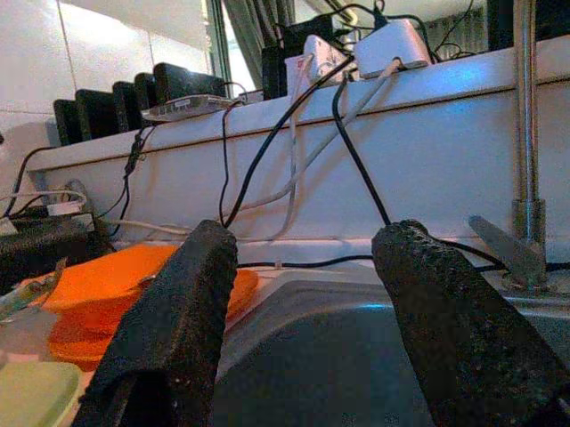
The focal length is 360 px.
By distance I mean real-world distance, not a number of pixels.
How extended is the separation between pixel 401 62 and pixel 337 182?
0.165 metres

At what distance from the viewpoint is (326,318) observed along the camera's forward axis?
1.244ft

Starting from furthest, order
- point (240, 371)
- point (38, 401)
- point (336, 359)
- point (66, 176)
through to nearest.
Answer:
point (66, 176), point (336, 359), point (240, 371), point (38, 401)

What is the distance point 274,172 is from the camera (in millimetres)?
505

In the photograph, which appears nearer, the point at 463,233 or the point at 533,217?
the point at 533,217

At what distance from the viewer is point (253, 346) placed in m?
0.328

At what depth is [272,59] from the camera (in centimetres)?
54.6

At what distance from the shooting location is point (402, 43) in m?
0.373

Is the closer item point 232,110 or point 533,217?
point 533,217

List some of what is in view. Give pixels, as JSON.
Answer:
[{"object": "orange plates", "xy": [98, 289]}]

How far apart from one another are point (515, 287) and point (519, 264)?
0.044 meters

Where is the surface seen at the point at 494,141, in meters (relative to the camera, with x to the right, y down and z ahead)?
(0.231, -0.073, 0.381)

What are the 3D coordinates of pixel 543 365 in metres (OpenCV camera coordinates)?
(0.040, 0.024, 0.054)

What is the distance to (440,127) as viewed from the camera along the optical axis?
40.4cm

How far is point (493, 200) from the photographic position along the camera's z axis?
392 millimetres

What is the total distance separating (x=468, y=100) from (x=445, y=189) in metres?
0.100

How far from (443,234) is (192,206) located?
37.7 cm

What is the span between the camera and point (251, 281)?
16.72 inches
